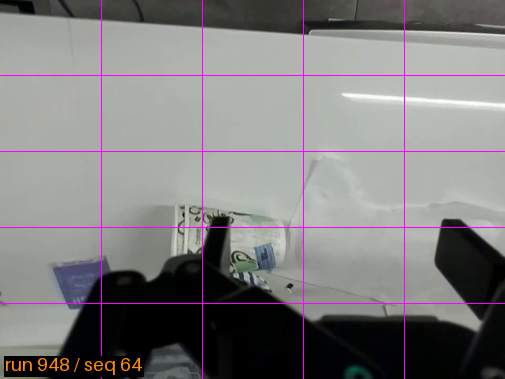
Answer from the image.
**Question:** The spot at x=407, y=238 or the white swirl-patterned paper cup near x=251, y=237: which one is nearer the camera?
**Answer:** the white swirl-patterned paper cup near x=251, y=237

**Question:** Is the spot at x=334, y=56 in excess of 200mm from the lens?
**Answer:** yes

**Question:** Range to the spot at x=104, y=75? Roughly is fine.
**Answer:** 407mm

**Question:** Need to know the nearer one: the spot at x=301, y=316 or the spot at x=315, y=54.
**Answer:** the spot at x=301, y=316

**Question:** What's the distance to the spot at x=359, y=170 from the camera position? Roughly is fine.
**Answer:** 466mm

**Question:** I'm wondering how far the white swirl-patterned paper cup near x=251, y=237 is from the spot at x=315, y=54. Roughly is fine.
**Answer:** 209mm

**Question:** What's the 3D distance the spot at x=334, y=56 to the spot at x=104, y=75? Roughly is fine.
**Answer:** 244mm

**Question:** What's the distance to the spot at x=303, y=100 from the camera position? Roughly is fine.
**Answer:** 430mm

